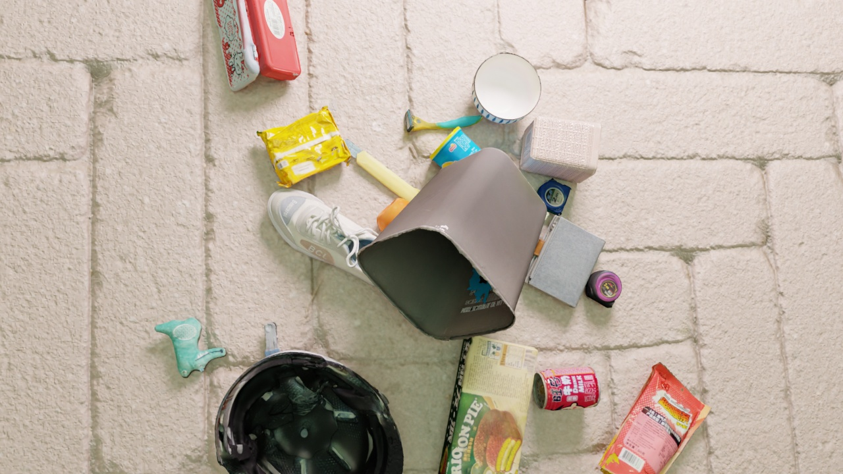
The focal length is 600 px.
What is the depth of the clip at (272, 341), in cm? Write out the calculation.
Opposite edges: (271, 322), (272, 354)
Real size ≈ 5.2 cm
Size in pixels = sqrt((272 - 271)^2 + (354 - 322)^2) = 32 px
Distance = focal length * real size / size in pixels = 600 * 5.2 / 32 = 97.5 cm
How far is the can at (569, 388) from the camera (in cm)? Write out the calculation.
Opposite edges: (532, 391), (598, 386)
Real size ≈ 10.9 cm
Size in pixels = sqrt((598 - 532)^2 + (391 - 386)^2) = 66 px
Distance = focal length * real size / size in pixels = 600 * 10.9 / 66 = 99.1 cm
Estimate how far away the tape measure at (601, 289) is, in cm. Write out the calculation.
Opposite edges: (589, 277), (619, 295)
Real size ≈ 6.1 cm
Size in pixels = sqrt((619 - 589)^2 + (295 - 277)^2) = 35 px
Distance = focal length * real size / size in pixels = 600 * 6.1 / 35 = 104.6 cm
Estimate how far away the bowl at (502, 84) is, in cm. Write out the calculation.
Opposite edges: (506, 52), (506, 123)
Real size ≈ 12.2 cm
Size in pixels = 123 - 52 = 71 px
Distance = focal length * real size / size in pixels = 600 * 12.2 / 71 = 103.1 cm
